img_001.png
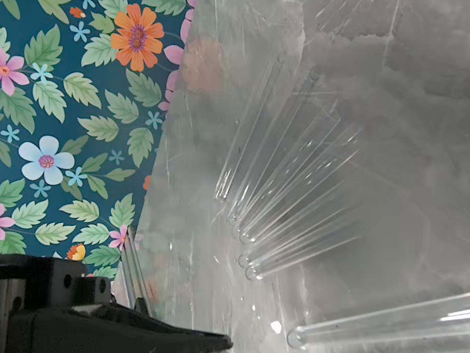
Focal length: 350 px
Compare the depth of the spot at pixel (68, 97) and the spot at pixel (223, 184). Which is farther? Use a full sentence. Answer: Between the spot at pixel (68, 97) and the spot at pixel (223, 184), the one lying at greater depth is the spot at pixel (68, 97).
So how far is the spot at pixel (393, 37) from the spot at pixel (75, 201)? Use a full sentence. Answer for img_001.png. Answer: The distance from the spot at pixel (393, 37) to the spot at pixel (75, 201) is 65.3 centimetres.
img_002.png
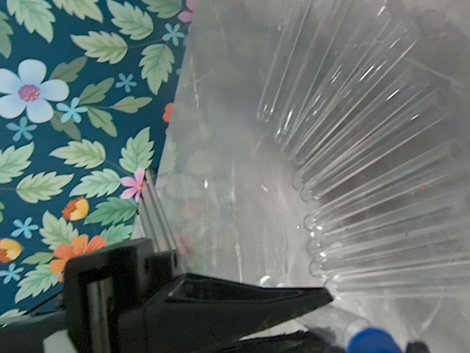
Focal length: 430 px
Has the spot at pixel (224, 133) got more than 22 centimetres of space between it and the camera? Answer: yes
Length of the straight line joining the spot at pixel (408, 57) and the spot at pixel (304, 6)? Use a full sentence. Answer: A string stretched from the spot at pixel (408, 57) to the spot at pixel (304, 6) would measure 14.8 centimetres.
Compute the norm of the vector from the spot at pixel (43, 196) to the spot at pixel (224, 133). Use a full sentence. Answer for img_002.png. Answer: Measured in 3D, the distance from the spot at pixel (43, 196) to the spot at pixel (224, 133) is 40.0 centimetres.
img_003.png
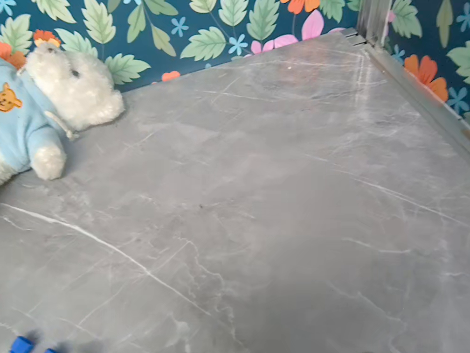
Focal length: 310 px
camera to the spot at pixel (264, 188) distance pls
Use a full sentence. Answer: Looking through the camera, the spot at pixel (264, 188) is about 34.2 centimetres away.
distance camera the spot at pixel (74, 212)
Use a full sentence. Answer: The distance between the lens and the spot at pixel (74, 212) is 35.1 centimetres.
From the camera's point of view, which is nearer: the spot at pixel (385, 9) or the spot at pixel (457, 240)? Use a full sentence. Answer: Of the spot at pixel (385, 9) and the spot at pixel (457, 240), the camera is closer to the spot at pixel (457, 240).
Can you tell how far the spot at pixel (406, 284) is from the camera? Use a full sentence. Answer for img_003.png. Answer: The spot at pixel (406, 284) sits 26.2 centimetres from the camera.
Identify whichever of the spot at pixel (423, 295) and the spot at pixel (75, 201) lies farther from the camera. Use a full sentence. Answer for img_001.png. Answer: Given the spot at pixel (423, 295) and the spot at pixel (75, 201), the farther one from the lens is the spot at pixel (75, 201).
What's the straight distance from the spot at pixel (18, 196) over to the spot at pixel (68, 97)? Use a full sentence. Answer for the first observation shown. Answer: Measured point to point, the spot at pixel (18, 196) and the spot at pixel (68, 97) are 20.2 centimetres apart.
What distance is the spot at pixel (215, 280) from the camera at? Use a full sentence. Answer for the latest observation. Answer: The spot at pixel (215, 280) sits 27.8 centimetres from the camera.
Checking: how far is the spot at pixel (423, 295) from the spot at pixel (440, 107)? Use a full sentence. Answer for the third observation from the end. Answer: Measured in 3D, the distance from the spot at pixel (423, 295) to the spot at pixel (440, 107) is 9.1 centimetres.
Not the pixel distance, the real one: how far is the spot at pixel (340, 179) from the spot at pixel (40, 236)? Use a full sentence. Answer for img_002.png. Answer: Measured in 3D, the distance from the spot at pixel (340, 179) to the spot at pixel (40, 236) is 64.3 centimetres.
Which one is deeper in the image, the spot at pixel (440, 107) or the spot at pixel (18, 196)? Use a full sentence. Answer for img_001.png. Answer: Of the spot at pixel (18, 196) and the spot at pixel (440, 107), the camera is farther from the spot at pixel (18, 196).
